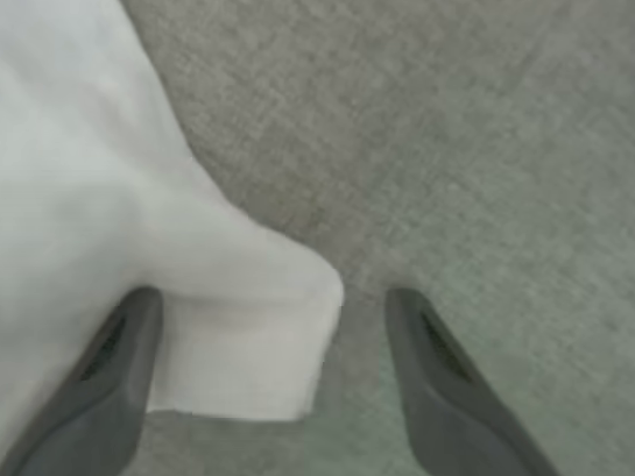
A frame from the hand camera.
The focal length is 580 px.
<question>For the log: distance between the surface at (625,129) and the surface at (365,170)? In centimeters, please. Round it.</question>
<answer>5 cm.</answer>
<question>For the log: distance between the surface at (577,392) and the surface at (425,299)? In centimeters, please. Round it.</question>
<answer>4 cm.</answer>
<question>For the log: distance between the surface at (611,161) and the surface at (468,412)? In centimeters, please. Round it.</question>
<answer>6 cm.</answer>
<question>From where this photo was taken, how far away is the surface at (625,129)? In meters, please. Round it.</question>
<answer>0.11 m.</answer>
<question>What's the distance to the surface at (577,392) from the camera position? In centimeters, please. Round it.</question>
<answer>12 cm.</answer>
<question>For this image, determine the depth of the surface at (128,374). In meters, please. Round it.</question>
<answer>0.08 m.</answer>
